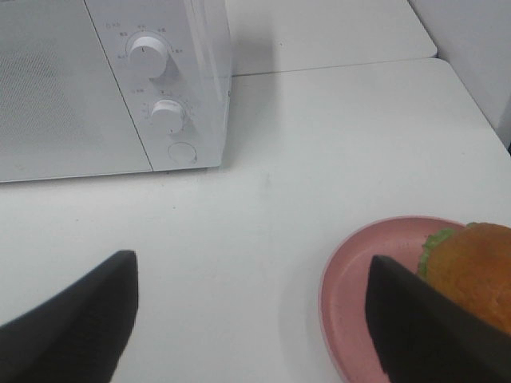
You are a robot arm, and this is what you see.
> If you cut the picture in two and binned the half without the round button located at [148, 52], which half, right or left, did you bin?
right
> Should an alarm that triggers when the round button located at [148, 52] is left of the gripper in the camera view stay silent?
no
